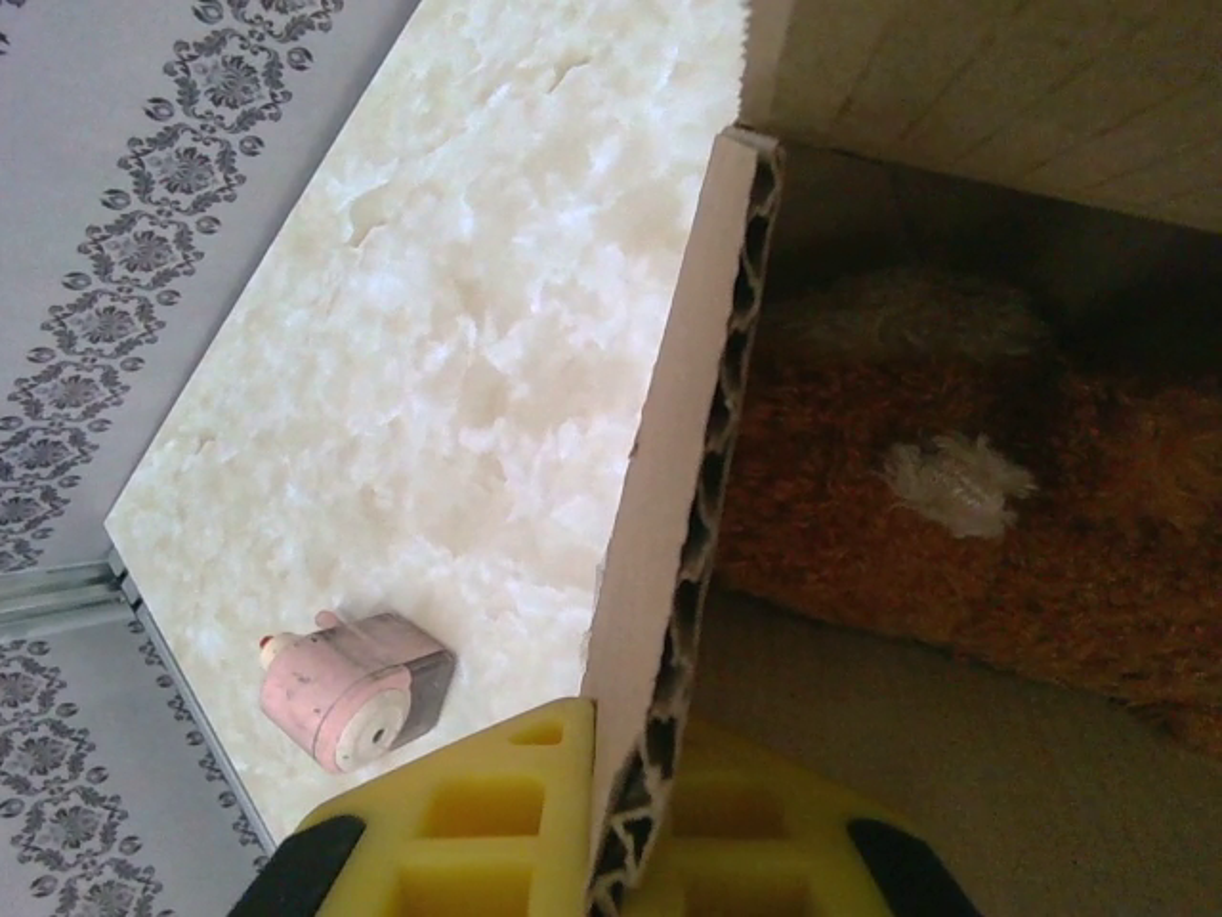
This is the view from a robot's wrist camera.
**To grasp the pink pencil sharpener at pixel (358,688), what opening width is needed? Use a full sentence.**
Side to side, the width of the pink pencil sharpener at pixel (358,688) is about 9.5 cm.

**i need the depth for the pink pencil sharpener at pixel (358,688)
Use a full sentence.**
From the lens, the pink pencil sharpener at pixel (358,688) is about 38.1 cm away.

